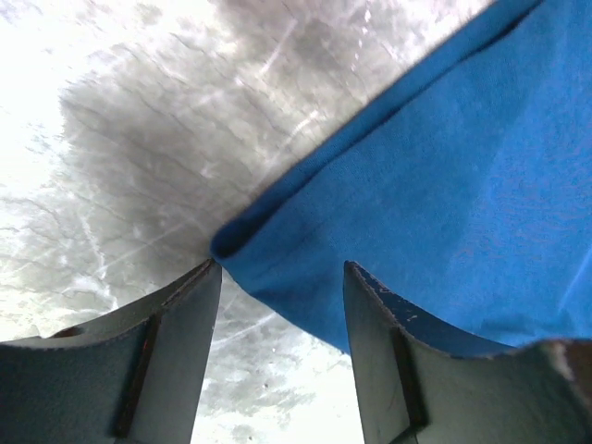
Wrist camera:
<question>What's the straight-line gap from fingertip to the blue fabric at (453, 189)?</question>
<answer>0.09 m.</answer>
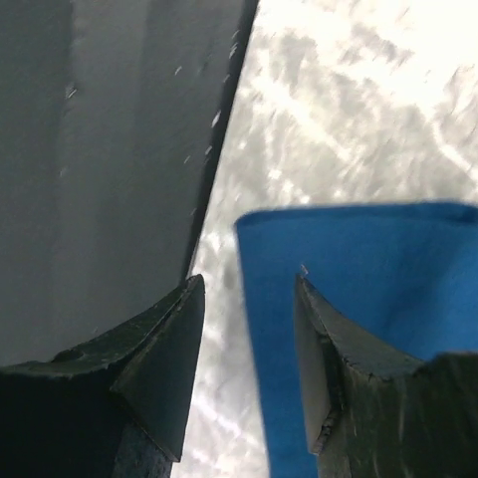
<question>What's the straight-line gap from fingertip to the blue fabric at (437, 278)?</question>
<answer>0.08 m.</answer>
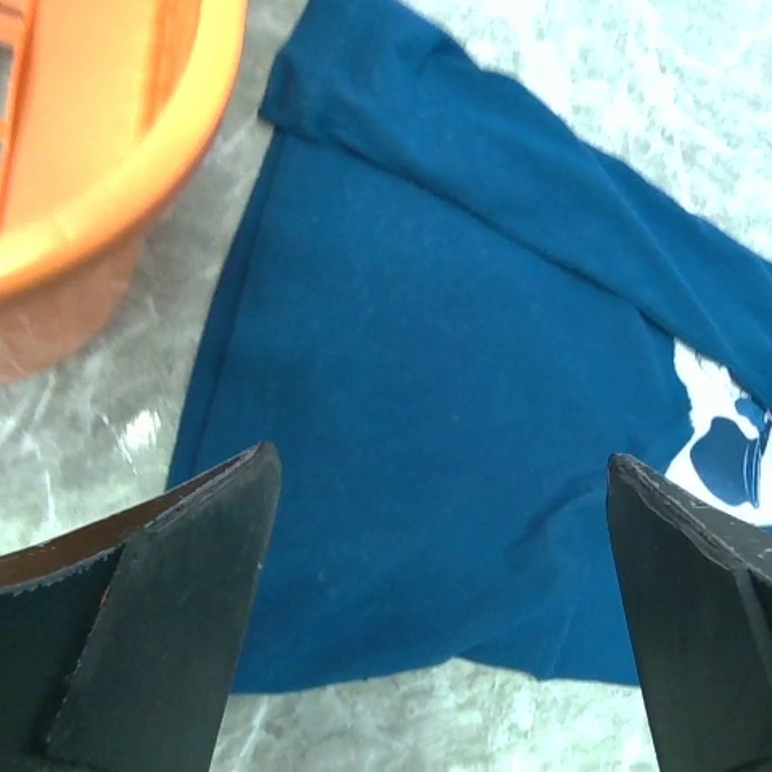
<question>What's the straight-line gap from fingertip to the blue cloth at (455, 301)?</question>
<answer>0.19 m.</answer>
